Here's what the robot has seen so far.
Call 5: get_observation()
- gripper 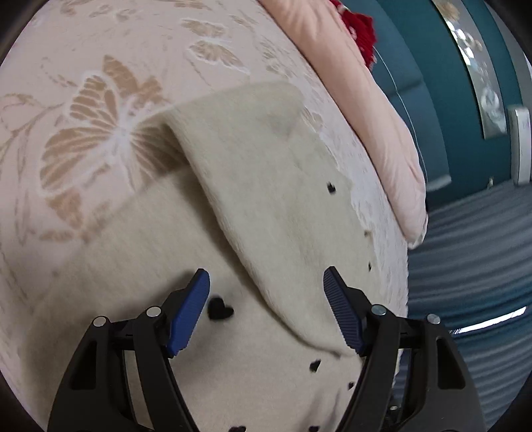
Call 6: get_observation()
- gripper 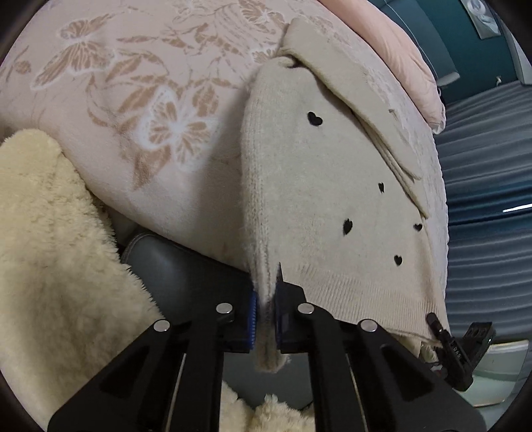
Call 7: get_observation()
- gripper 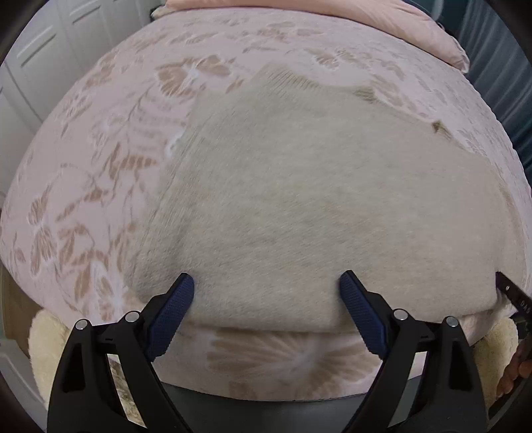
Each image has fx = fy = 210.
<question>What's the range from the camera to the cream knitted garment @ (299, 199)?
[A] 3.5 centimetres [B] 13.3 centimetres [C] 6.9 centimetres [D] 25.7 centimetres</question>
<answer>B</answer>
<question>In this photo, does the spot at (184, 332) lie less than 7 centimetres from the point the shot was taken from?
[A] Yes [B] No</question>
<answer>B</answer>
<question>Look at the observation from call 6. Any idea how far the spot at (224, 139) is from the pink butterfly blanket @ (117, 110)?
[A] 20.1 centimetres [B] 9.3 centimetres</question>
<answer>B</answer>
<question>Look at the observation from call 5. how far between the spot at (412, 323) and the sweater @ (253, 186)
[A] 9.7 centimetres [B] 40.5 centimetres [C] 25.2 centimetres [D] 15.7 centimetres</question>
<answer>D</answer>
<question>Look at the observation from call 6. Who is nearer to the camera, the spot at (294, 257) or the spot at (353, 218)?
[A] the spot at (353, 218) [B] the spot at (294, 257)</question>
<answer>B</answer>
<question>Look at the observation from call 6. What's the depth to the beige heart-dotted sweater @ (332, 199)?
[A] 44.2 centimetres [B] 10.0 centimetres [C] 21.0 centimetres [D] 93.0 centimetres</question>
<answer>C</answer>
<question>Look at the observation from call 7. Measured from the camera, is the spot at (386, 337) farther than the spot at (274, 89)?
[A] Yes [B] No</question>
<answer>B</answer>
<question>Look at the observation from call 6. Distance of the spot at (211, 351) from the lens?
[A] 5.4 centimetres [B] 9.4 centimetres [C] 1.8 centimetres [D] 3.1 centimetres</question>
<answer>A</answer>
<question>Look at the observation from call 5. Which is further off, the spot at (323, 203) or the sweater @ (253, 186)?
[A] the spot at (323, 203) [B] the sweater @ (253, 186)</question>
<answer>A</answer>
